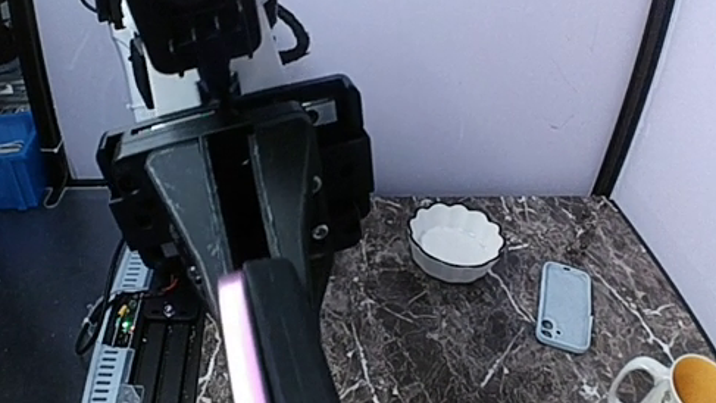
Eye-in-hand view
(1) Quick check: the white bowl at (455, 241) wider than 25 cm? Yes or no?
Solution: no
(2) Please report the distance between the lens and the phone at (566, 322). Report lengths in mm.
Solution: roughly 602 mm
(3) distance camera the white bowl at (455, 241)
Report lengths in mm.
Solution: roughly 706 mm
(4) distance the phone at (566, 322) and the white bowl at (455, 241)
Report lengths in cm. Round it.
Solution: roughly 20 cm
